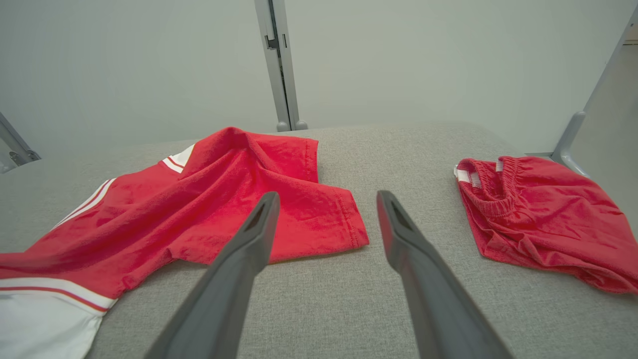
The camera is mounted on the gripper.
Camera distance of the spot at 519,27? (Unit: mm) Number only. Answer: 660
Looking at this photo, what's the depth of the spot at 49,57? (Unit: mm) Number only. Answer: 705
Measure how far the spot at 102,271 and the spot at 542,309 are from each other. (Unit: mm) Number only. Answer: 425
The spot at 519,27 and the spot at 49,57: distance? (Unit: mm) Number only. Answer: 1390
